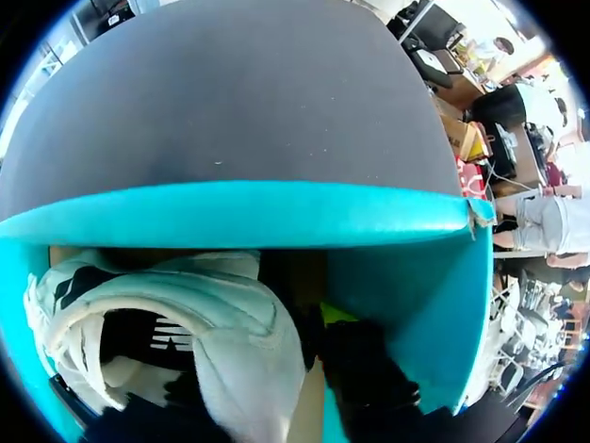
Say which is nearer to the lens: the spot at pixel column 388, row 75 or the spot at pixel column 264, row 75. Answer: the spot at pixel column 264, row 75
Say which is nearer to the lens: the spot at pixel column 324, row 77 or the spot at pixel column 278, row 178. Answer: the spot at pixel column 278, row 178
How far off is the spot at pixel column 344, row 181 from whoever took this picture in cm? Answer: 18.1 cm
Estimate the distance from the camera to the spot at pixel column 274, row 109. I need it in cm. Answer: 17.9 cm
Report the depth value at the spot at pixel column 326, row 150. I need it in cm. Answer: 18.2 cm
